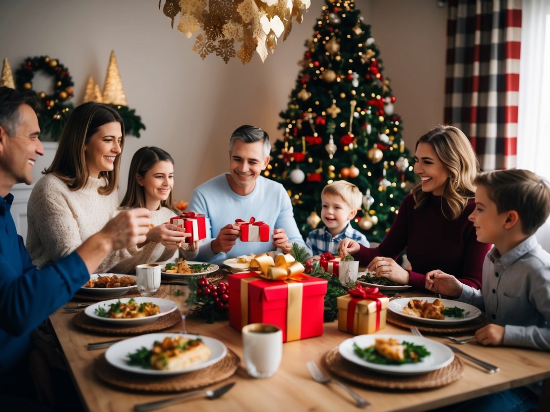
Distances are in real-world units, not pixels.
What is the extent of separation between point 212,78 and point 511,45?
2823 millimetres

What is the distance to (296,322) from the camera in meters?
1.55

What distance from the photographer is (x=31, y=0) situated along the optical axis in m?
4.54

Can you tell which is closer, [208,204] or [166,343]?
[166,343]

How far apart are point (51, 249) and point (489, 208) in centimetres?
176

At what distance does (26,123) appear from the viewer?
1.62 m

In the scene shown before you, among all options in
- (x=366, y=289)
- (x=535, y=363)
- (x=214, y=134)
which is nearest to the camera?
(x=535, y=363)

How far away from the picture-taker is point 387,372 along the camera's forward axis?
4.17ft

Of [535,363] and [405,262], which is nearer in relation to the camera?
[535,363]

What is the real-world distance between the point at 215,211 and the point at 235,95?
276 centimetres

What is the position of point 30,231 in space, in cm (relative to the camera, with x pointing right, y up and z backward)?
(-110, -12, -235)

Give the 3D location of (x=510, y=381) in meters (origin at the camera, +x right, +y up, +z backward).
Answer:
(0.58, -0.43, -1.28)

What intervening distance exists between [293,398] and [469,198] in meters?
1.46

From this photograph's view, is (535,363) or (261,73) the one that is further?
(261,73)

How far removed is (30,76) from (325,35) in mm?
2563

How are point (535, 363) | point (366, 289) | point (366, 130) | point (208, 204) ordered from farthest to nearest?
point (366, 130) > point (208, 204) > point (366, 289) > point (535, 363)

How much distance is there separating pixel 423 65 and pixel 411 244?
342 centimetres

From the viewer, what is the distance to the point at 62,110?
455 cm

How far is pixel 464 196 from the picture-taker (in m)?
2.28

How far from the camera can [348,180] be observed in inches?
177

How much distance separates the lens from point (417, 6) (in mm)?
5349

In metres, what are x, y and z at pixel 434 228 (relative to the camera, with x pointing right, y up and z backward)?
(0.72, -0.10, -2.36)

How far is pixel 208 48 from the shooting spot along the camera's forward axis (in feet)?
6.55
